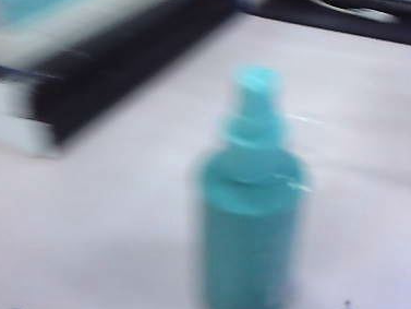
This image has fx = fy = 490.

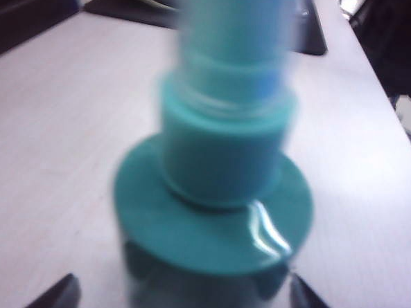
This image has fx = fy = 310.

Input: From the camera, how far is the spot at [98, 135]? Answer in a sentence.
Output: In this image, the depth of the spot at [98, 135] is roughly 192 millimetres.
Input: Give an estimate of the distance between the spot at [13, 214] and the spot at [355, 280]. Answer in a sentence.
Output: The 3D distance between the spot at [13, 214] and the spot at [355, 280] comes to 154 millimetres.
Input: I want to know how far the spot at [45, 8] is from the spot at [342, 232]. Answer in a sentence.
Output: In the real scene, the spot at [45, 8] and the spot at [342, 232] are separated by 310 millimetres, point to point.
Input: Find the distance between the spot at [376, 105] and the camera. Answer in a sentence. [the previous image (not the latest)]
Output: The range from the camera to the spot at [376, 105] is 371 millimetres.
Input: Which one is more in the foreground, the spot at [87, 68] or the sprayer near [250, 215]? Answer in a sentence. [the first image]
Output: Of the spot at [87, 68] and the sprayer near [250, 215], the camera is closer to the sprayer near [250, 215].
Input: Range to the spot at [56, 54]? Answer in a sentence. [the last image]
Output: The distance from the camera to the spot at [56, 54] is 268 millimetres.
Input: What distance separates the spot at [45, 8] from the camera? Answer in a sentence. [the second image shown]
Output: Measured from the camera, the spot at [45, 8] is 296 millimetres away.
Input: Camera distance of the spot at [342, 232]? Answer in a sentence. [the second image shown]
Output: Measured from the camera, the spot at [342, 232] is 154 millimetres away.
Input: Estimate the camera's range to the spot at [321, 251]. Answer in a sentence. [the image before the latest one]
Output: The distance between the lens and the spot at [321, 251] is 258 millimetres.
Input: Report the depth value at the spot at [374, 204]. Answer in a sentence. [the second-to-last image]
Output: The z-distance from the camera to the spot at [374, 204] is 285 millimetres.
